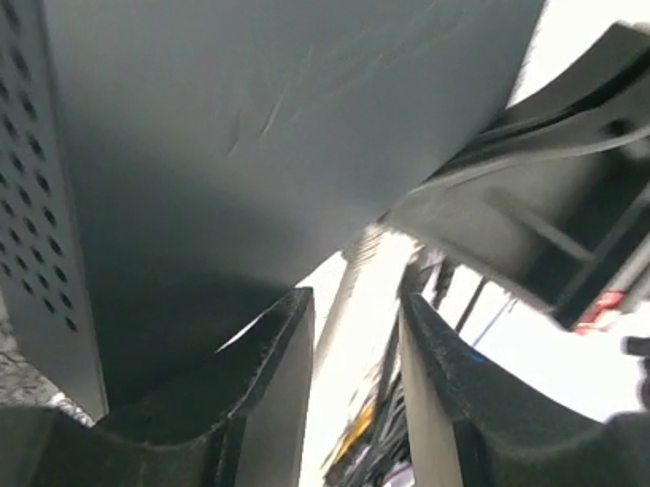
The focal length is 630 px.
Seen from the camera, the spot at 236,432 lies at a depth of 0.068m.
The z-distance from the camera to the spot at 315,140 is 0.121m.
The spot at 310,91 is at a depth of 0.111m.
Measured from the camera, the spot at 364,151 is 0.141m away.
The spot at 62,384 and the spot at 236,432 sit about 0.055m from each other.
The actual distance between the spot at 342,75 and the spot at 315,140 is close to 0.013m.
